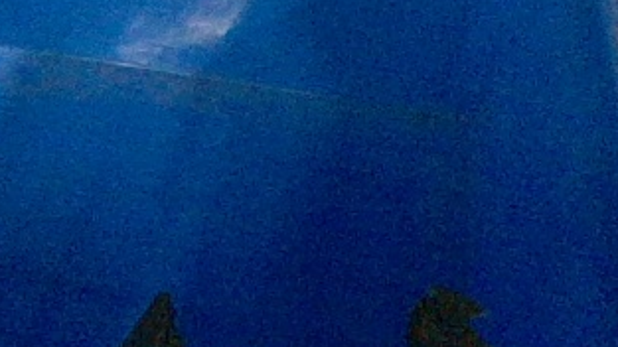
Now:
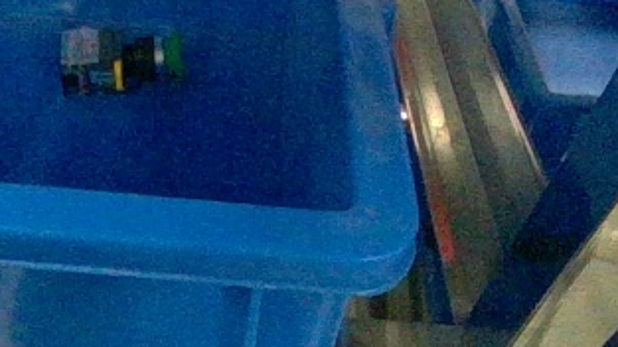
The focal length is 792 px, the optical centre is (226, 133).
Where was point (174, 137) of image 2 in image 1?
[333, 260]
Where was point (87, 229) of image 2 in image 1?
out of view
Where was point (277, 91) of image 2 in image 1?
[464, 200]
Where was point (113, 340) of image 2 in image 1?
out of view
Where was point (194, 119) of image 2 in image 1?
[358, 234]
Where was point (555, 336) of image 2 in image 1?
out of view
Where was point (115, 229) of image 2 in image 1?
out of view
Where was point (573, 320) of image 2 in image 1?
out of view
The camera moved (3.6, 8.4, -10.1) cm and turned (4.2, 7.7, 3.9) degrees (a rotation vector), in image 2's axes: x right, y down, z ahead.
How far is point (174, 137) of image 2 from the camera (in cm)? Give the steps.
Match in image 1: (333, 260)
Lens distortion: small
With the camera's turn undone = (333, 260) rotated by (-4.2, -7.7, -3.9) degrees = (237, 315)
Shift in y = 315 - 137 = 178 px
Pixels from centre = 315 - 133 = 182 px
Depth = (focal length * move down - pixels from centre * move ahead) / shift = (792 * 8.4 - 182 * (-10.1)) / 178 = (6652.8 - (-1838.2)) / 178 = 8491 / 178 = 47.7 cm
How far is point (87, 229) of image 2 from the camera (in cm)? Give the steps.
Match in image 1: out of view, so can't triangulate
Depth: about 19.6 cm
